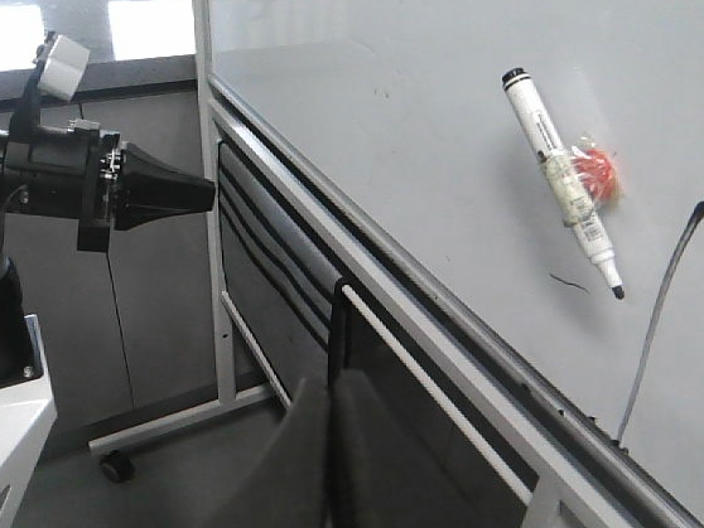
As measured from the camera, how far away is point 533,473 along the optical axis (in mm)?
79

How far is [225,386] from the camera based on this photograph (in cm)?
131.9

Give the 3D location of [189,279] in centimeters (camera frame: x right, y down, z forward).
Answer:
(-30.1, 2.8, 114.2)

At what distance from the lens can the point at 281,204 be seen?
2.511ft

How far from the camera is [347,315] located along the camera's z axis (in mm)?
690

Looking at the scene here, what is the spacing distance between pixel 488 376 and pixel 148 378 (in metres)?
0.93

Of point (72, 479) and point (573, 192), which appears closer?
point (573, 192)

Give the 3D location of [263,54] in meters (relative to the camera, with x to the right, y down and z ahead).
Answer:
(-0.102, -0.239, 0.701)

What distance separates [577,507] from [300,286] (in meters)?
0.69

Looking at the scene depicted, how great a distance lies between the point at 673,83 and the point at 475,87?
138 millimetres

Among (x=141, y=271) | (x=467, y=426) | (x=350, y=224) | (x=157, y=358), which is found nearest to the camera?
(x=467, y=426)

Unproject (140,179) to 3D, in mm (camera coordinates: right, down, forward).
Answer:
(-147, -59, 427)

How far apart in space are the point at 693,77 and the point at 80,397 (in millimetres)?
1166

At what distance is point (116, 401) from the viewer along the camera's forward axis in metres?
1.22

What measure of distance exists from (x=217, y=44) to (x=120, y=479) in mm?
836

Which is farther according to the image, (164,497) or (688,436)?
(688,436)

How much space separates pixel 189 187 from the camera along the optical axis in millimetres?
448

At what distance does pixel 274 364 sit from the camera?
94.1 centimetres

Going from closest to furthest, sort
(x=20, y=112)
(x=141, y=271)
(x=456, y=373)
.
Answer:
(x=20, y=112)
(x=456, y=373)
(x=141, y=271)

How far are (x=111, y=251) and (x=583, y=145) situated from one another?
2.875 ft

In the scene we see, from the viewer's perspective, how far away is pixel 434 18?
0.42 meters

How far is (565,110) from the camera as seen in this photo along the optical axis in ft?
1.13
